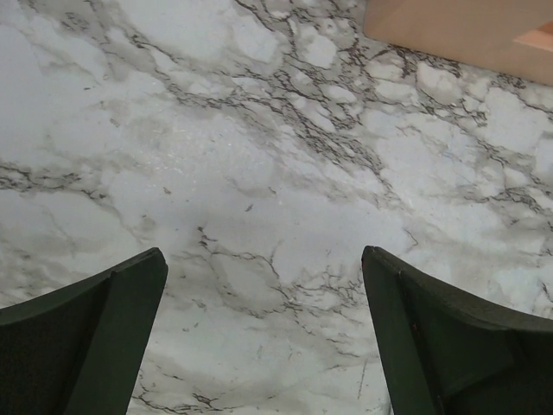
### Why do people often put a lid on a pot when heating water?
A lid keeps the heat in so the water boils faster.

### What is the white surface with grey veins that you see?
It is a tabletop or similar surface with a marble pattern.

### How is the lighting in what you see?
The lighting is fairly dim and soft, with no harsh shadows.

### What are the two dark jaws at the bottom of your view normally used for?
They are normally used for gripping and holding objects.

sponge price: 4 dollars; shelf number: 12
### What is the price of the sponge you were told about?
The sponge costs 4 dollars.

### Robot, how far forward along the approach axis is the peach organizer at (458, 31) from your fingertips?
13.4 centimeters.

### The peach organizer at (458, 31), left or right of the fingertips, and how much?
Right: 11.8 centimeters.

